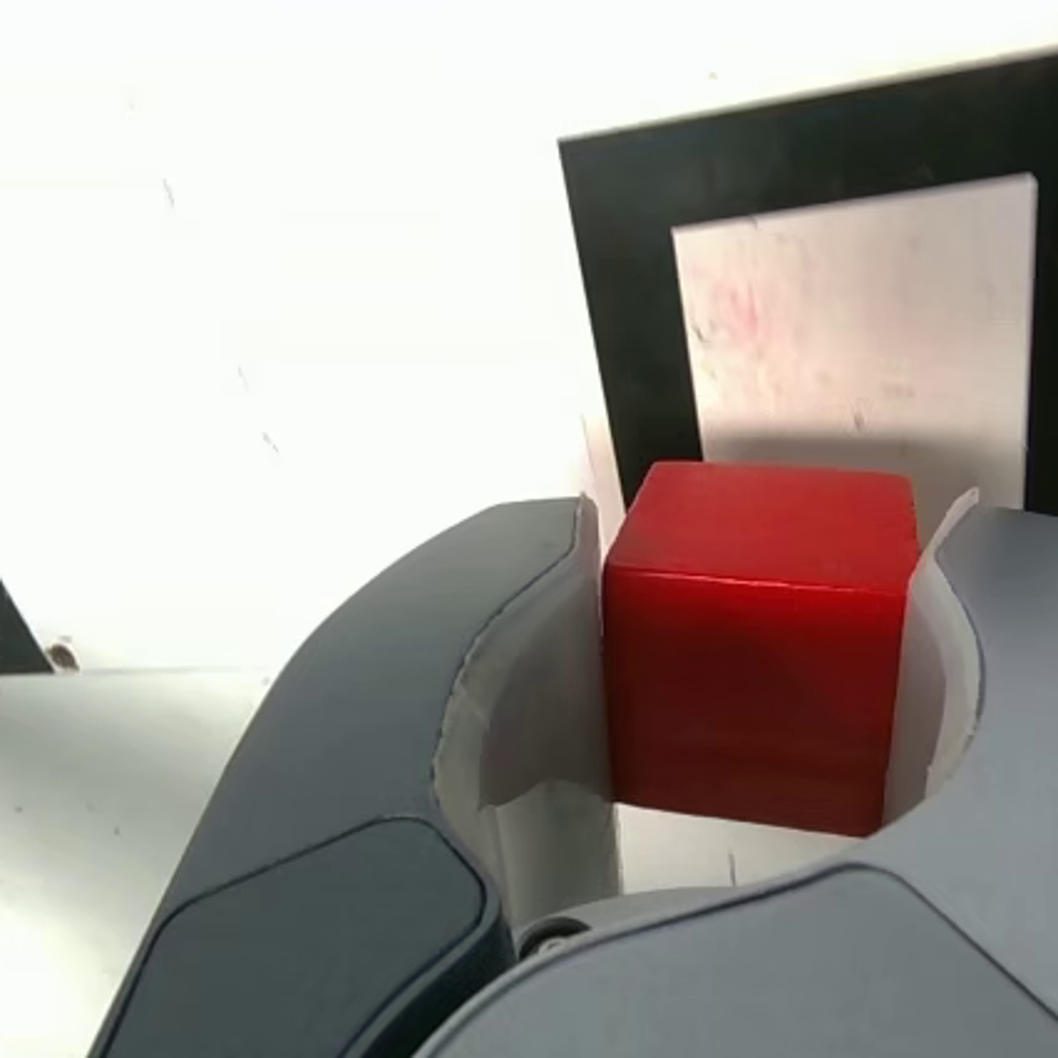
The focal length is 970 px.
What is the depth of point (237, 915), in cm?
6.9
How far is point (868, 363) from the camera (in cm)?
18.2
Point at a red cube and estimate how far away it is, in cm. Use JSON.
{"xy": [756, 582], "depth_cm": 11.4}
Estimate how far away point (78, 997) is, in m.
0.360
